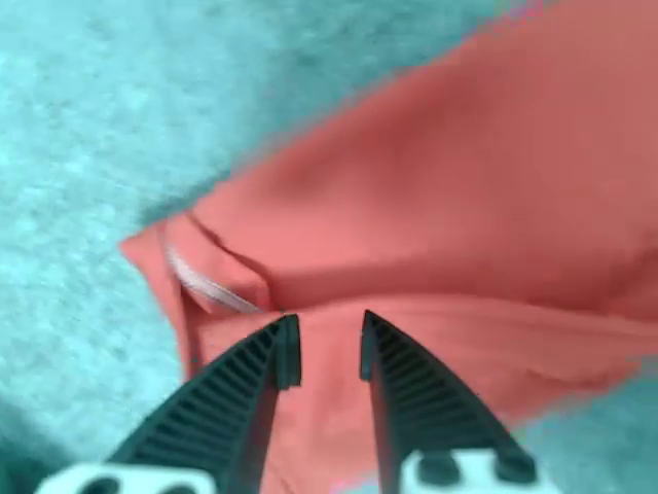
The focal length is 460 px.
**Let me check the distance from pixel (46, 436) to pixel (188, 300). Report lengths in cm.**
Roughly 9.5cm.

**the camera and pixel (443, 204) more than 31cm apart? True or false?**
false

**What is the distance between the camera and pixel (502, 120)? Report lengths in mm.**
About 152mm from the camera.

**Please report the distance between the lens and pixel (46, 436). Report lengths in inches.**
That's 7.9in.

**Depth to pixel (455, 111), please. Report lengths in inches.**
That's 6.0in.

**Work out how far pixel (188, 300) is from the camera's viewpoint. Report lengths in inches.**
Approximately 6.9in.

